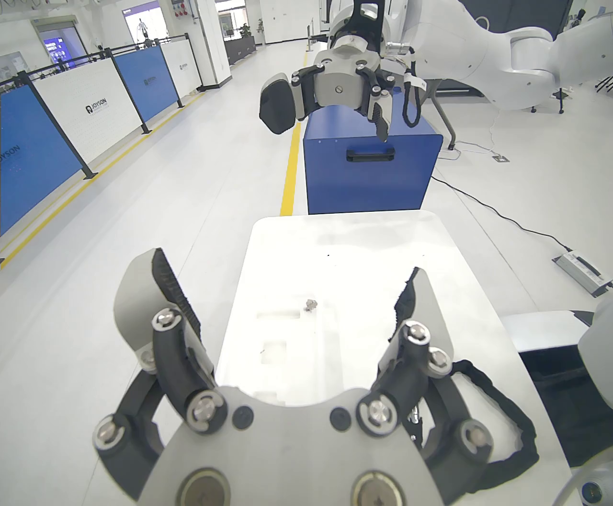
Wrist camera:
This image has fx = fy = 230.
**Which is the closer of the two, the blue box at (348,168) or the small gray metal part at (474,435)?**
The small gray metal part

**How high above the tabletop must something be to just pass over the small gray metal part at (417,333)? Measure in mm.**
390 mm

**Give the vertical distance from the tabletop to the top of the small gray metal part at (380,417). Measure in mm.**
399 mm

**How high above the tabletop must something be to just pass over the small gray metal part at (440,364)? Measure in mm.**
387 mm

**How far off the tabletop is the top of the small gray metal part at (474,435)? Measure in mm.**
387 mm

